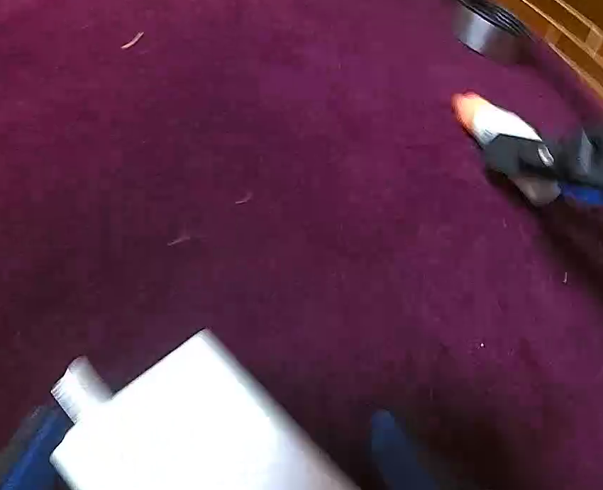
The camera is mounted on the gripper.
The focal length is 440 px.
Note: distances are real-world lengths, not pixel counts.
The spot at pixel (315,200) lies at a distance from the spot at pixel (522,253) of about 9.4 cm.
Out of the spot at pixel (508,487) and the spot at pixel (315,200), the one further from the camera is the spot at pixel (315,200).
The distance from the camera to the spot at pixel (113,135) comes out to 16.7 cm.
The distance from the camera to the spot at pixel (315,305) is 13.8 cm.
